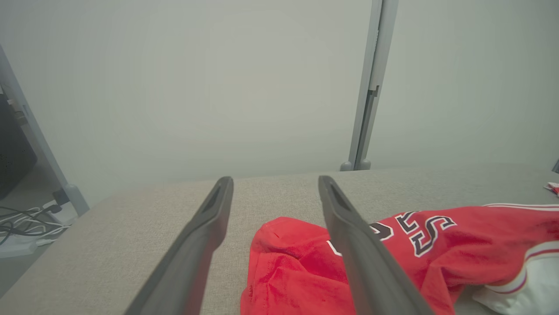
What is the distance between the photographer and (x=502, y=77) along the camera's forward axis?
68.9cm

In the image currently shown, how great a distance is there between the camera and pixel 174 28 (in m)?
0.537

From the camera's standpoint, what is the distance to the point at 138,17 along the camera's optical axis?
513 millimetres

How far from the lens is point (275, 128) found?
2.294 ft

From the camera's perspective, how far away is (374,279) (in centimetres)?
5.8

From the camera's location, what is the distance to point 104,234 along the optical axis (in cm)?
32.9

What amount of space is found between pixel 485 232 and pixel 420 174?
27.1 cm

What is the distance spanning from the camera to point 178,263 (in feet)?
0.204

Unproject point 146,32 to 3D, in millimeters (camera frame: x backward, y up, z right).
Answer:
(-531, 345, -339)

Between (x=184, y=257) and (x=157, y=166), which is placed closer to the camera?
(x=184, y=257)

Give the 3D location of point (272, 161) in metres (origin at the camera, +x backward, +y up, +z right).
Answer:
(-0.755, 0.020, -0.026)

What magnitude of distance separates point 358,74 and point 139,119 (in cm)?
67.3

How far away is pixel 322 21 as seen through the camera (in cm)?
57.0

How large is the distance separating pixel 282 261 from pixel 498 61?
0.951m

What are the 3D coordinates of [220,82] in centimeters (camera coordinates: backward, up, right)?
(-61.3, 24.4, -16.9)

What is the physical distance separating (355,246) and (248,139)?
25.97 inches

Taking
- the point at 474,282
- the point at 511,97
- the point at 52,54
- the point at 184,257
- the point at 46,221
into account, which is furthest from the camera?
the point at 46,221

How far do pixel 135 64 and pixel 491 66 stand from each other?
109.4cm

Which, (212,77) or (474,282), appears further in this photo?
(212,77)

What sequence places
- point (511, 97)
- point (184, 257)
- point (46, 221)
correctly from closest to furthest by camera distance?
1. point (184, 257)
2. point (511, 97)
3. point (46, 221)

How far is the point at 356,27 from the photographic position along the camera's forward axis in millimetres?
586

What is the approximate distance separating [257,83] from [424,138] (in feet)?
2.092

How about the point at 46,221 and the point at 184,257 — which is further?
the point at 46,221
